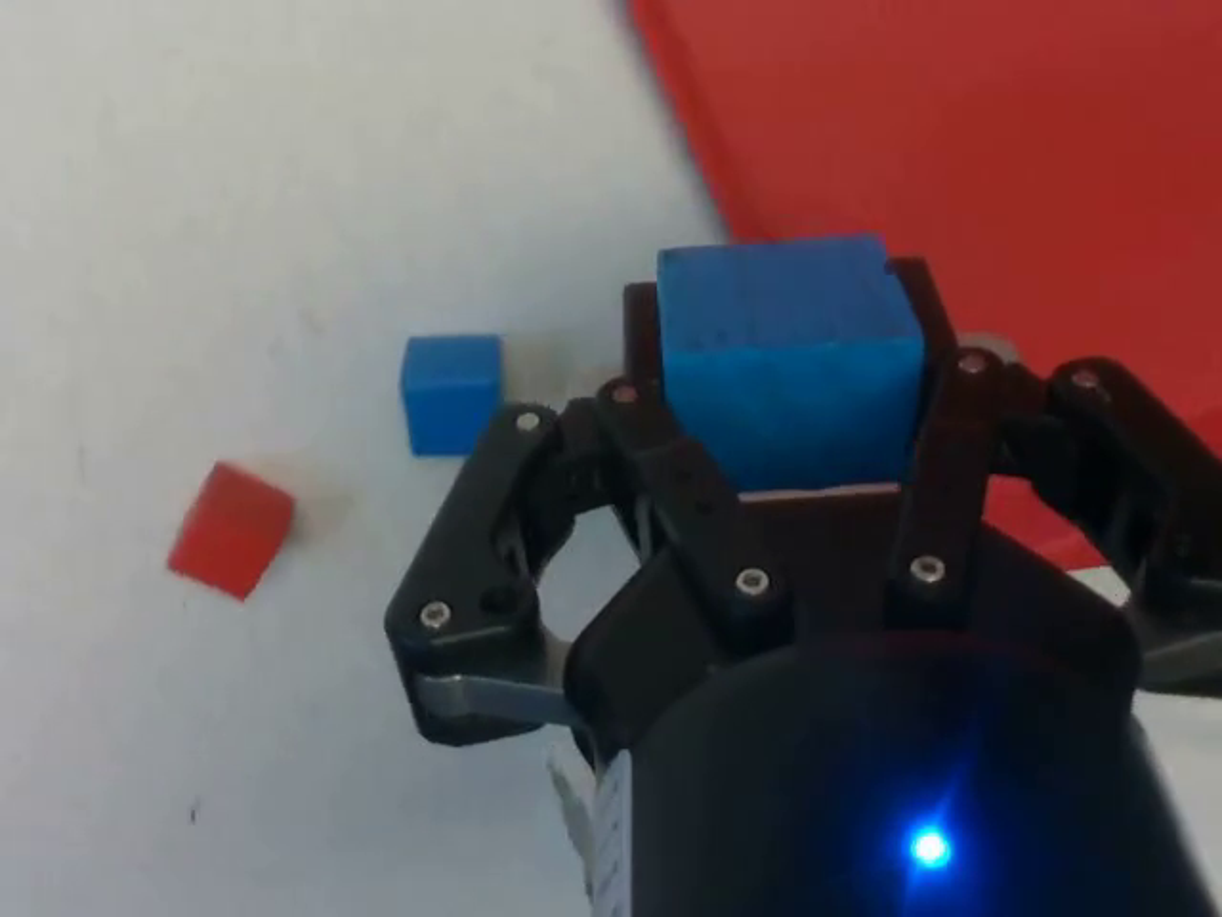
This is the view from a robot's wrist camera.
depth at the small blue block at (451, 373): 35.9 cm
the small blue block at (451, 373) width estimate: 3.0 cm
